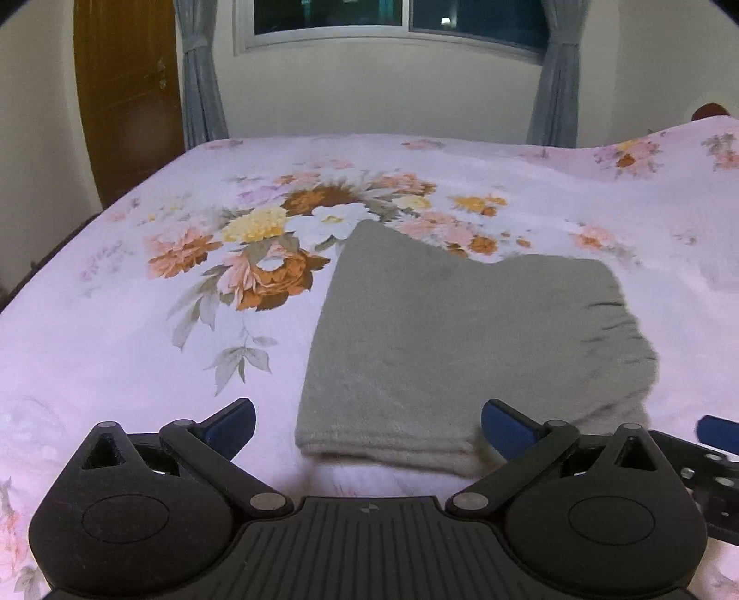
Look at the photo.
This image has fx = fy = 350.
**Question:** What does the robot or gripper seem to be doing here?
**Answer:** Probably folding or spreading a grey cloth.

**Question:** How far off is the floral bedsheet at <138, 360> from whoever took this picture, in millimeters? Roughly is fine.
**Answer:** 286

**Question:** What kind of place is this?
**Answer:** It looks like a bedroom, with the camera looking across a bed.

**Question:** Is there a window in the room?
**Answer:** Yes, at the back.

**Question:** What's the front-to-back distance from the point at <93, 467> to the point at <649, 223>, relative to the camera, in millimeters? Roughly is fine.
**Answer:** 443

